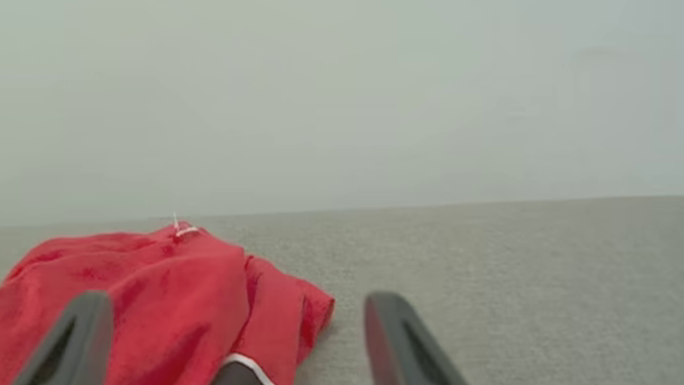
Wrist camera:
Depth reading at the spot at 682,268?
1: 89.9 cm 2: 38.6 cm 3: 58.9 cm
2
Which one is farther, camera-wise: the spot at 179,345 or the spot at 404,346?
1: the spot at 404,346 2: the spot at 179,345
2
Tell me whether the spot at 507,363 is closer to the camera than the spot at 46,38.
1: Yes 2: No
1
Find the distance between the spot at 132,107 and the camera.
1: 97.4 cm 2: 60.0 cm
2
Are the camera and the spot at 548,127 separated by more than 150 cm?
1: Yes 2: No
2
